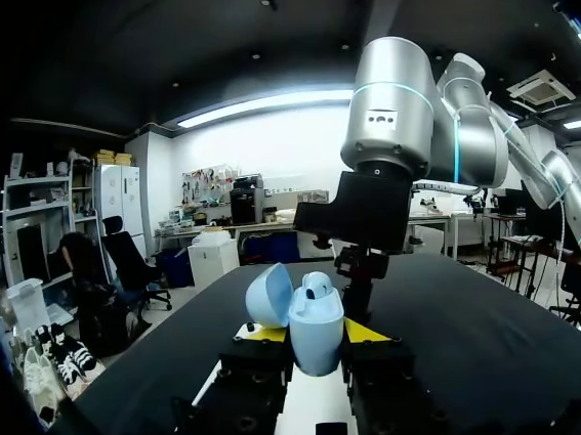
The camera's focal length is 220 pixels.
distant one of the spot at pixel (396, 295), the spot at pixel (281, 230) ... The spot at pixel (281, 230).
the spot at pixel (237, 356) depth (from camera) ... 0.07 meters.
viewer distance to the spot at pixel (190, 279) ... 2.73 meters.
closest to lens, the spot at pixel (412, 250) or the spot at pixel (340, 371) ... The spot at pixel (340, 371).
the spot at pixel (299, 109) distance to camera ... 3.12 meters.
the spot at pixel (190, 279) → the spot at pixel (396, 295) length ... 2.97 meters.
straight-line distance the spot at pixel (281, 230) to the spot at pixel (299, 109) ... 1.92 meters.
